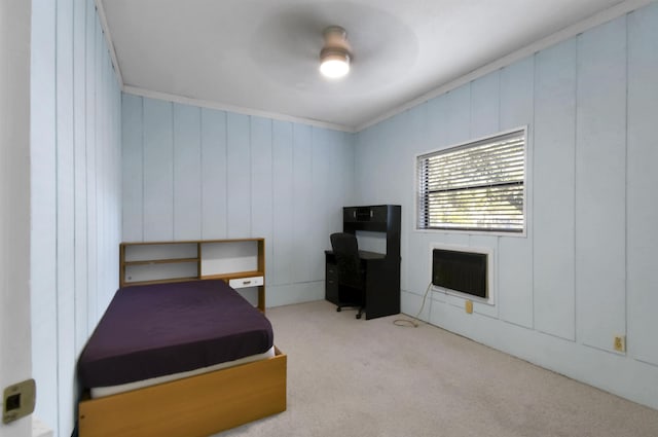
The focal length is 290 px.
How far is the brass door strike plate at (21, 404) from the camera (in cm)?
56.2
